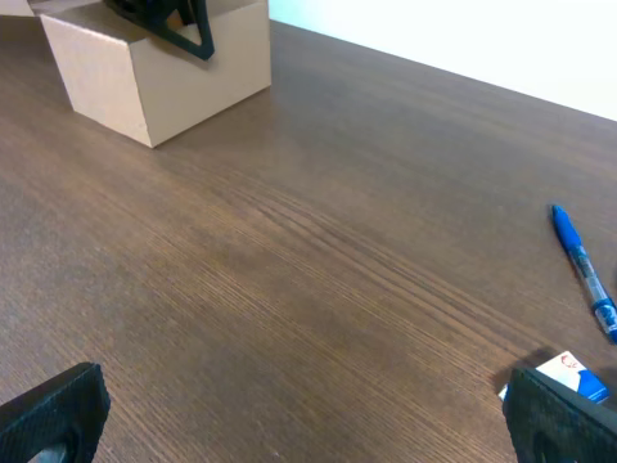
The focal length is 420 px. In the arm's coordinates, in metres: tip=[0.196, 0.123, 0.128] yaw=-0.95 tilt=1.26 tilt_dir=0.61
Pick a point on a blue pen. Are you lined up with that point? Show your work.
Blue pen: pixel (607, 313)
Where the gripper would land if it went straight down: below the image
Error right in the image ≈ 0.210 m
Error up in the image ≈ 0.127 m
Image right, in the arm's axes = (cos(yaw), sin(yaw)) = (cos(-0.95), sin(-0.95)) = (0.582, -0.813)
Image up, in the arm's axes = (-sin(yaw), cos(yaw)) = (0.813, 0.582)
Move = error right × image right + error up × image up = 0.210 × (0.582, -0.813) + 0.127 × (0.813, 0.582) = (0.225, -0.097) m
New position = tip + move = (0.196, 0.123) + (0.225, -0.097) = (0.421, 0.026) m
Length of the move = √(0.225² + (-0.097)²) = 0.245 m
Lined up (within 0.02 m)? 0.245 ≥ 0.02, so no
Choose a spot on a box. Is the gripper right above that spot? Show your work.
Box: pixel (147, 89)
Where the gripper would land if it went straight down: below the image
Error right in the image ≈ -0.150 m
Error up in the image ≈ 0.327 m
Image right, in the arm's axes = (cos(yaw), sin(yaw)) = (cos(-0.95), sin(-0.95)) = (0.582, -0.813)
Image up, in the arm's axes = (-sin(yaw), cos(yaw)) = (0.813, 0.582)
Move = error right × image right + error up × image up = -0.150 × (0.582, -0.813) + 0.327 × (0.813, 0.582) = (0.179, 0.312) m
New position = tip + move = (0.196, 0.123) + (0.179, 0.312) = (0.375, 0.435) m
Length of the move = √(0.179² + 0.312²) = 0.360 m
Lined up (within 0.02 m)? 0.360 ≥ 0.02, so no
